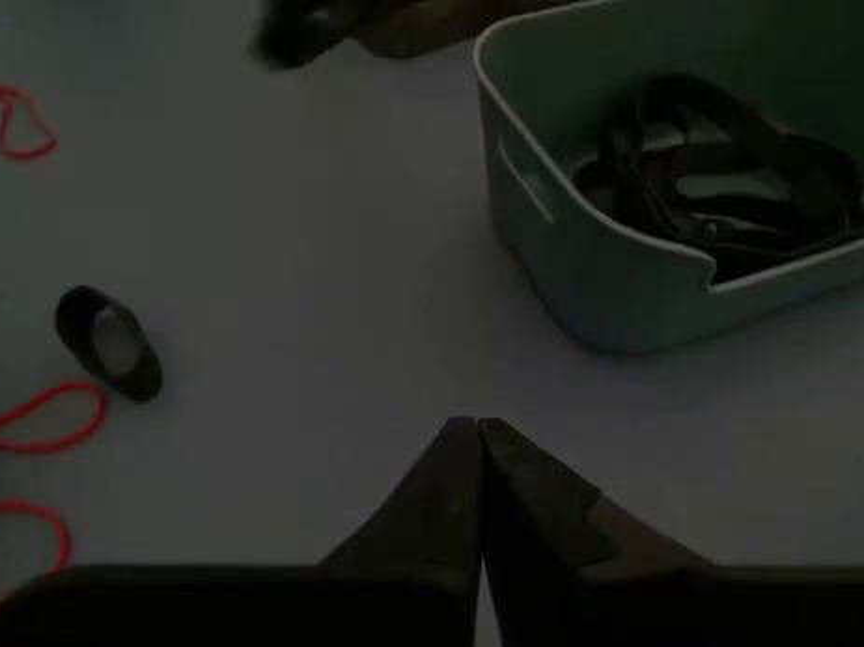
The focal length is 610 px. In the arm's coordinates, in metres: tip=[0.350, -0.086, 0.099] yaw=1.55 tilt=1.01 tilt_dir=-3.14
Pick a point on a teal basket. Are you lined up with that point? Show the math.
Teal basket: at (797, 55)
Spot straight below the gripper: (470, 597)
Gap right in the picture ≈ 0.176 m
Gap up in the picture ≈ 0.247 m
Picture right, in the arm's axes = (cos(yaw), sin(yaw)) = (cos(1.55), sin(1.55)) = (0.021, 1.000)
Picture up, in the arm's axes = (-sin(yaw), cos(yaw)) = (-1.000, 0.021)
Move = gap right * picture right + gap up * picture up = 0.176 * (0.021, 1.000) + 0.247 * (-1.000, 0.021) = (-0.243, 0.181) m
Goal = tip + move = (0.350, -0.086) + (-0.243, 0.181) = (0.107, 0.095) m
Length of the move = sqrt((-0.243)^2 + 0.181^2) = 0.303 m
Lined up (within 0.02 m)? 0.303 >= 0.02, so no
